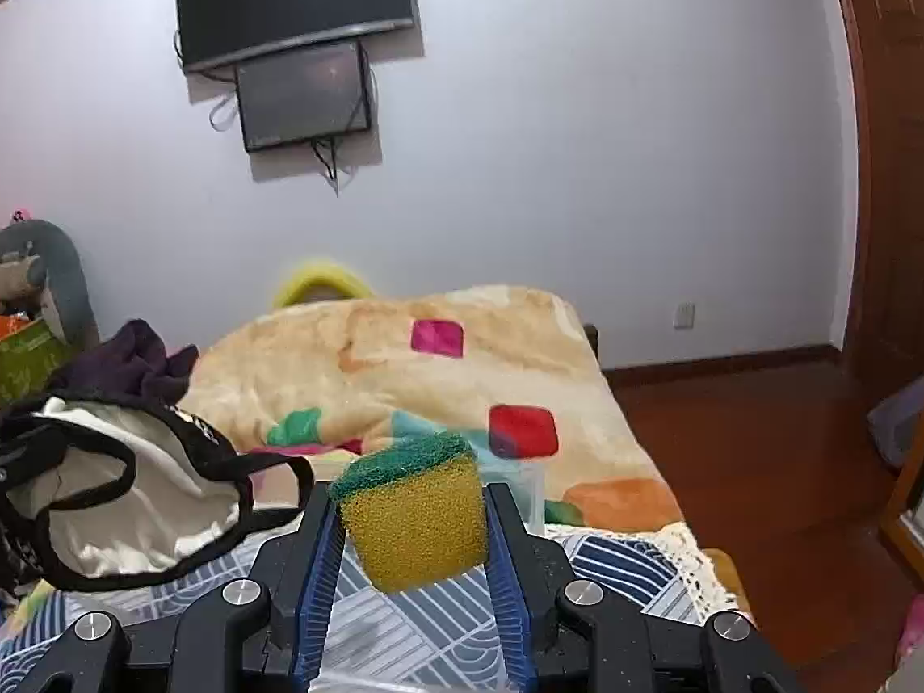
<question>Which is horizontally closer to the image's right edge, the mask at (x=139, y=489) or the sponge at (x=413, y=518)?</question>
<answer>the sponge</answer>
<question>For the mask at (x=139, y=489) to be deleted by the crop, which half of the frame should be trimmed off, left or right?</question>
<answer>left</answer>
